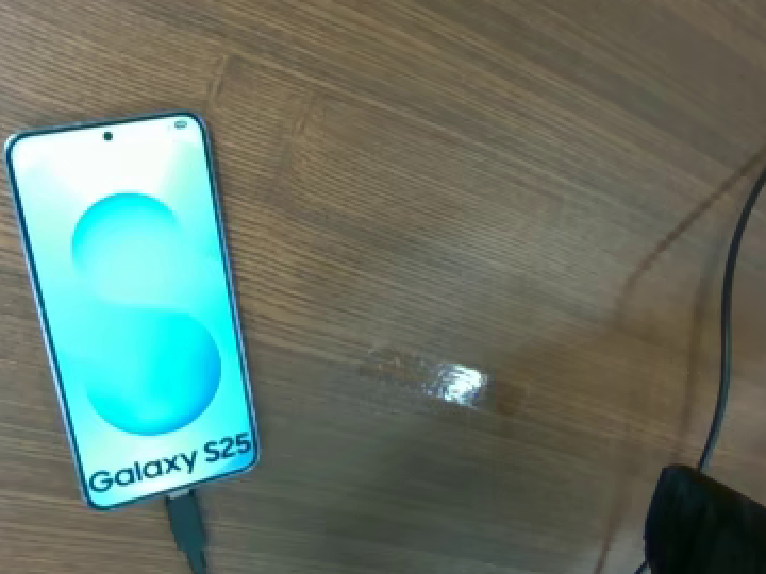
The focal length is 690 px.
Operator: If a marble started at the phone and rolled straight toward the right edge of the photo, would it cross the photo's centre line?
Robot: Yes.
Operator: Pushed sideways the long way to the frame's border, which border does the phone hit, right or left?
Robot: Right.
